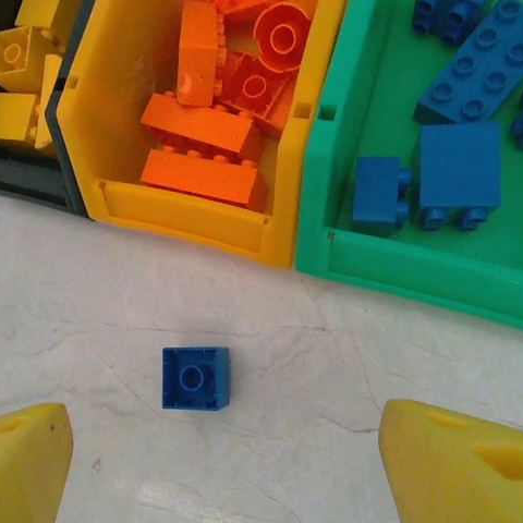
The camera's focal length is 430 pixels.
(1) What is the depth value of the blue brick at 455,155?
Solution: 18.7cm.
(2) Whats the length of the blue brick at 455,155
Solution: 4.7cm.
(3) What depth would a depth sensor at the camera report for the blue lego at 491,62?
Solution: 20.1cm.
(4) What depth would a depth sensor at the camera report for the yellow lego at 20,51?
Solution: 27.3cm.
